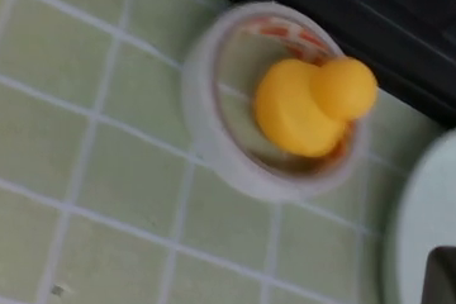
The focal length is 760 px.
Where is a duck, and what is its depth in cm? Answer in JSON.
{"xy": [308, 103], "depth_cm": 36.1}
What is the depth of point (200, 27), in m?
0.38
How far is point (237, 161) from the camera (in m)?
0.34
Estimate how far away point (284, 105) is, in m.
0.36
